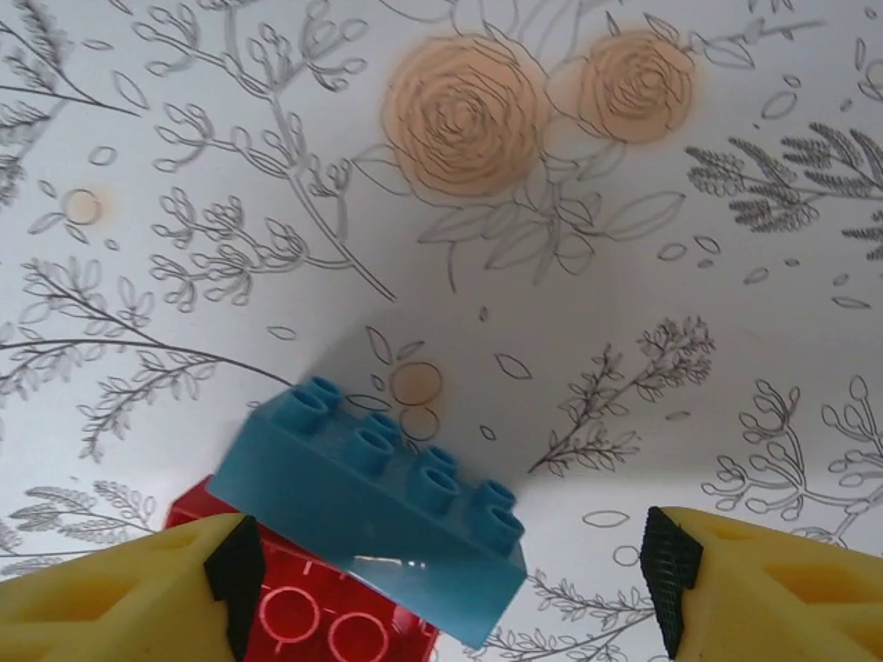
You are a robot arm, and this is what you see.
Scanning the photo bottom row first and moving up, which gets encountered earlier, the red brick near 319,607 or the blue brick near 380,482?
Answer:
The red brick.
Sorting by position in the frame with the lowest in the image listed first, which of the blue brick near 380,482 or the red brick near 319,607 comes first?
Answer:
The red brick.
